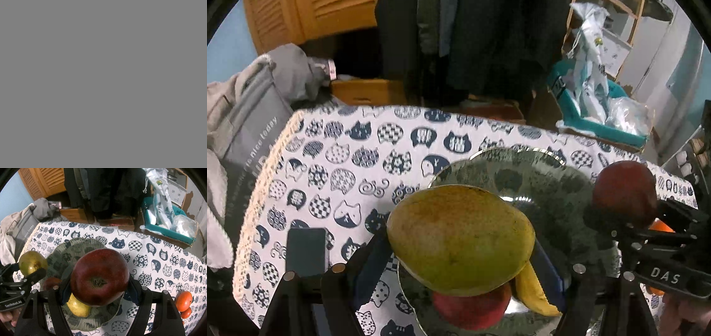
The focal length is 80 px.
Please tell me the depth of the apple at (99,276) as seen from the camera.
A: 4.1 centimeters
B: 14.4 centimeters
C: 7.7 centimeters
C
Tell me the distance from the viewpoint to the point at (124,206).
A: 81.4 centimeters
B: 44.2 centimeters
B
Camera distance of the point at (81,205)?
A: 24.3 centimeters
B: 44.4 centimeters
B
Is the point at (59,230) or is the point at (63,298) the farther one from the camera?
A: the point at (63,298)
B: the point at (59,230)
B
How far off is the point at (79,189) from whoever took this picture?
A: 69.0 centimeters
B: 34.7 centimeters
C: 271.7 centimeters
D: 136.9 centimeters
B
